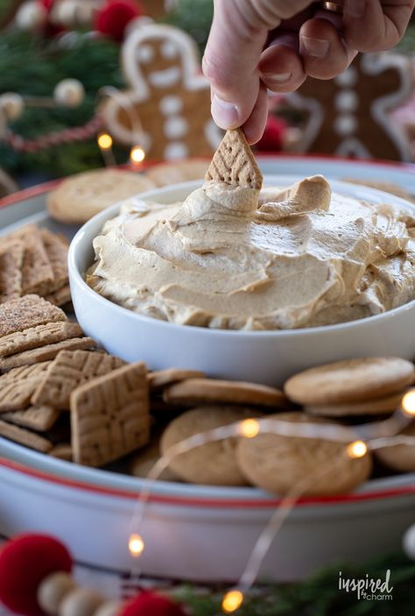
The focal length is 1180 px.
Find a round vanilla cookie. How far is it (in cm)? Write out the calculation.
Location: (299, 461)
Edges: (236, 452), (369, 471)
Apparent size = √((369 - 236)² + (471 - 452)²) = 134 px
Real size ≈ 5.2 cm
Distance = focal length · real size / apparent size = 1180 · 5.2 / 134 = 45.8 cm
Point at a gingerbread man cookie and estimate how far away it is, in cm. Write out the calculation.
Location: (163, 97)
Edges: (149, 25), (175, 159)
Apparent size = √((175 - 149)² + (159 - 25)²) = 136 px
Real size ≈ 9.9 cm
Distance = focal length · real size / apparent size = 1180 · 9.9 / 136 = 85.9 cm
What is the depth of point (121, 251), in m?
0.57
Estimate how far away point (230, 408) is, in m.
0.49
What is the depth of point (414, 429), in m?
0.48
